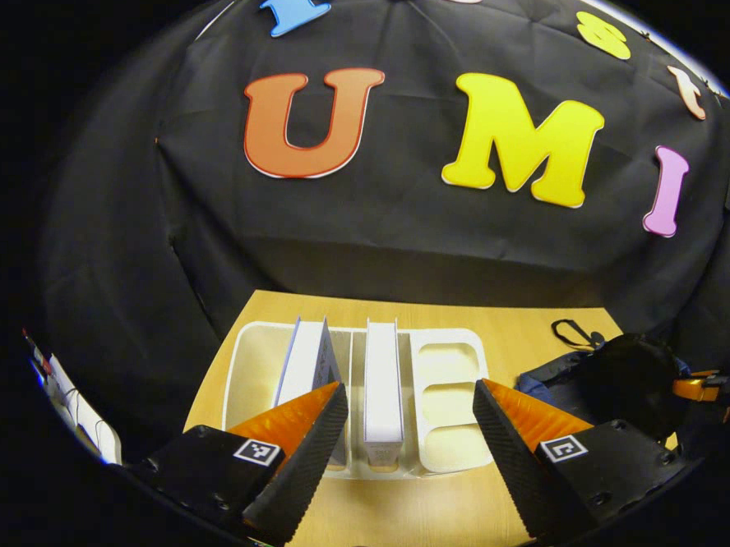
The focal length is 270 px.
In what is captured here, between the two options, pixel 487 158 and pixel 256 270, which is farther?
pixel 256 270

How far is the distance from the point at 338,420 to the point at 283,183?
0.51 m

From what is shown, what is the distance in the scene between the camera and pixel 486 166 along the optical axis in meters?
0.41

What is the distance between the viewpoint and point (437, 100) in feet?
1.19

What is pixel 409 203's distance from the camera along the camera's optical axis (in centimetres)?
49.1

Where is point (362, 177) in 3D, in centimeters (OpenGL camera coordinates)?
(-1.2, 21.0, -47.5)

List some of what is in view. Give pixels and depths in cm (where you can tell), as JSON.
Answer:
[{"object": "schoolbag", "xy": [622, 375]}, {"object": "cream bookshelf", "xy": [449, 388], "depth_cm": 27.9}]

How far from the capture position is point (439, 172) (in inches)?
17.45

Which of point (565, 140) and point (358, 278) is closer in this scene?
point (565, 140)

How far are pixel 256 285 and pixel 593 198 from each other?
0.87 meters

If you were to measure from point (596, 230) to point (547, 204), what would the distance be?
0.551 ft

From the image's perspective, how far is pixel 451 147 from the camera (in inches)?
16.08

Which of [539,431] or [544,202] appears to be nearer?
[539,431]

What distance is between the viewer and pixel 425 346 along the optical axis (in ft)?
1.04

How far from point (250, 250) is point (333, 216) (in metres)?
0.24

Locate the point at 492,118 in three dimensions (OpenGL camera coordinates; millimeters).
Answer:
(214, 328, -353)

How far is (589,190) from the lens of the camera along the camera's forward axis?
37.2 centimetres

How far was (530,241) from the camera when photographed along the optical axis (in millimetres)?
482
